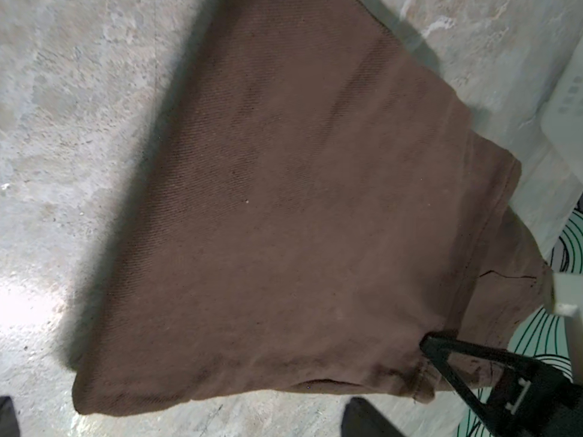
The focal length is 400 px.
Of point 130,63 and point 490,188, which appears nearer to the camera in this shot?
point 130,63

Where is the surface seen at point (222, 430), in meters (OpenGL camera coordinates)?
(-0.055, -0.152, -0.320)

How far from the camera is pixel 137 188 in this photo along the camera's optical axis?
0.604ft

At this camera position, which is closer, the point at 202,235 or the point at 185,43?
the point at 185,43

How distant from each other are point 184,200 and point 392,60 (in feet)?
0.477

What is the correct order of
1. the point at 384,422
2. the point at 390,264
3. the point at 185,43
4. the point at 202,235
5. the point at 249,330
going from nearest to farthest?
the point at 384,422
the point at 185,43
the point at 202,235
the point at 249,330
the point at 390,264

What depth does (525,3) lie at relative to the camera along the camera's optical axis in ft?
1.309

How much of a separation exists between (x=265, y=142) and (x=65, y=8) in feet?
0.362

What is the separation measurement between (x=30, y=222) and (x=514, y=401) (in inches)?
14.91

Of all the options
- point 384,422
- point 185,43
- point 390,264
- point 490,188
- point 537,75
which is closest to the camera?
point 384,422

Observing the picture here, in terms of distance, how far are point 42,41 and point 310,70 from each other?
129 millimetres

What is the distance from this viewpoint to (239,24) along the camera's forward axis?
0.172 metres

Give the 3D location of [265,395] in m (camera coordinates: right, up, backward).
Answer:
(-0.025, -0.134, -0.345)

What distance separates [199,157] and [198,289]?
0.070 meters

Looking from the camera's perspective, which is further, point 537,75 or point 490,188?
point 537,75

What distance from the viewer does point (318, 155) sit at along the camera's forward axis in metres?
0.242

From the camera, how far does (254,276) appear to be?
0.807 ft

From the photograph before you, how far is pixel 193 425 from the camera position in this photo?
29.2 centimetres

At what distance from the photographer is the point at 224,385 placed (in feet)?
0.849

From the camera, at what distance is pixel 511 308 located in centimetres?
61.3

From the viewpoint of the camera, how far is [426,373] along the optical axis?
0.480 m

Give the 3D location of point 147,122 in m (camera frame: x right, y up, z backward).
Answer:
(-0.066, 0.042, -0.175)
